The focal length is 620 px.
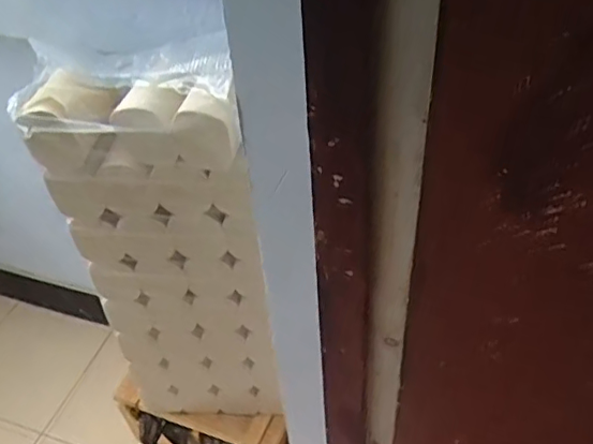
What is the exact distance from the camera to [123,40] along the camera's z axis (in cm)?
84.0

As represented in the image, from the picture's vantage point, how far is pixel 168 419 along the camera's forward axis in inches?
48.16

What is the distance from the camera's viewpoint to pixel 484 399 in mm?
593

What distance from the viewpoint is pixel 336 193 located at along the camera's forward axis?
52.2 centimetres

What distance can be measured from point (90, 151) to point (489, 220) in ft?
1.726

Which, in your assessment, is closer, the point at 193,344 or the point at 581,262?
the point at 581,262

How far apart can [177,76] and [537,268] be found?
0.512 meters

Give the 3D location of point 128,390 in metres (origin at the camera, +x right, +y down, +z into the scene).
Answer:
(-0.330, 0.331, 1.228)

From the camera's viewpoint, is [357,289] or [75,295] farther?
[75,295]

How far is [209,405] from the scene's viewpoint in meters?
1.179

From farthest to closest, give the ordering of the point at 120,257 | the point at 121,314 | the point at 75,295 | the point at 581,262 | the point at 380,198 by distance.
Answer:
1. the point at 75,295
2. the point at 121,314
3. the point at 120,257
4. the point at 380,198
5. the point at 581,262

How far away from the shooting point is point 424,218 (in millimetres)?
457

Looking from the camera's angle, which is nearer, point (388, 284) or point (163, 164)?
point (388, 284)

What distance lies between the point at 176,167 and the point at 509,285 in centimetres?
47.3

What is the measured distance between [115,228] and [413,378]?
18.62 inches

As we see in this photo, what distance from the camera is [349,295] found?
61.2 cm

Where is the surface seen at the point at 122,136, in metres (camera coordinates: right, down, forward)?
(-0.213, -0.105, 0.762)

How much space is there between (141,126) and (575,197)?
1.707ft

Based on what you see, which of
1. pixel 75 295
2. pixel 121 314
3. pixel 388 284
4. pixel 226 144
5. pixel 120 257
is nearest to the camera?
pixel 388 284

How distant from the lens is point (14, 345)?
1.587 meters

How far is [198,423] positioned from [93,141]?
0.660 meters

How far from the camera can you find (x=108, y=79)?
795 mm

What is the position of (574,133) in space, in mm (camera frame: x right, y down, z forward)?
(164, -52, 357)
